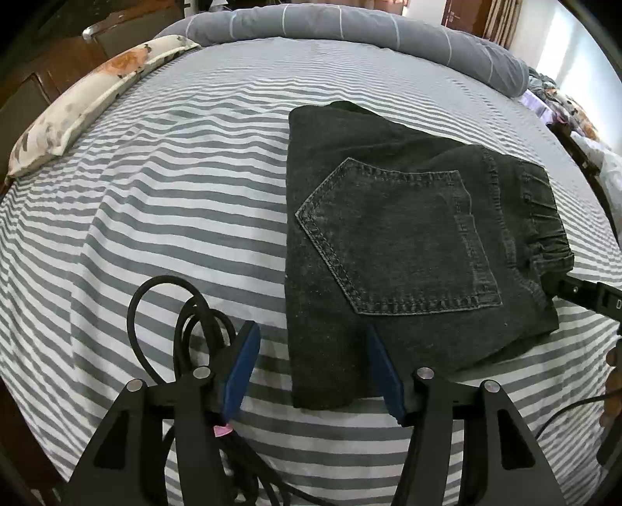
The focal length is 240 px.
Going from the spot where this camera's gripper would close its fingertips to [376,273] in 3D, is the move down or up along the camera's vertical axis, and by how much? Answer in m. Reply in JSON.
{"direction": "up", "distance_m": 0.030}

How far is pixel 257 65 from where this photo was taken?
0.326 meters

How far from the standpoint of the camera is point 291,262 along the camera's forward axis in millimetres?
120

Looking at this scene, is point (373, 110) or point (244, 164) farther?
point (373, 110)

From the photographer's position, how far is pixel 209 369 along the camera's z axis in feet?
0.242

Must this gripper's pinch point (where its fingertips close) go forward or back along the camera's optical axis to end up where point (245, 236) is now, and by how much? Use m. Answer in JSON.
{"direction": "forward", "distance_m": 0.023}

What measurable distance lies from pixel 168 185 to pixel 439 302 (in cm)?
22.1

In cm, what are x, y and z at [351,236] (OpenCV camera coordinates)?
(2.1, -1.4, 12.8)

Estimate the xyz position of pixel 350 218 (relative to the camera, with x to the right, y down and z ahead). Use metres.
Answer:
(0.021, -0.025, 0.131)

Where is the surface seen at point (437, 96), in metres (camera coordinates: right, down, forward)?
(0.229, -0.305, 0.315)

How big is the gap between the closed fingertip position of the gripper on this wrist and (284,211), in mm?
81

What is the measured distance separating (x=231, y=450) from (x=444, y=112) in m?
0.454

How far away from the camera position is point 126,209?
0.158 meters

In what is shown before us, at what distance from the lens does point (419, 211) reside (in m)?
0.147

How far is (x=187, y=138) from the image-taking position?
0.204 metres

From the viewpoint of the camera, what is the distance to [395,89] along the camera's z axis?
29.8 centimetres

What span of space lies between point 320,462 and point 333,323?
8.3 cm

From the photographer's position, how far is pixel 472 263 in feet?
0.435

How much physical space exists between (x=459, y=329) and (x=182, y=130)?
31.3cm

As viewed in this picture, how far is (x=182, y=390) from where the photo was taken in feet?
0.204

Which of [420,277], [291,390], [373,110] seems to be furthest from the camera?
[373,110]

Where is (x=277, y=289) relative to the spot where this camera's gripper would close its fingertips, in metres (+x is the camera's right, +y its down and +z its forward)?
(-0.020, -0.019, 0.010)

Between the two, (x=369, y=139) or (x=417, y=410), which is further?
(x=369, y=139)

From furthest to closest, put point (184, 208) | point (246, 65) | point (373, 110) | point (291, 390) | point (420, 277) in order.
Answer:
point (246, 65) > point (373, 110) > point (184, 208) > point (420, 277) > point (291, 390)

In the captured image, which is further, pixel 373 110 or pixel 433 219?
pixel 373 110

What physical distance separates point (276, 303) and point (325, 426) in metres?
0.076

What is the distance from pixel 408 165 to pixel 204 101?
27.7 centimetres
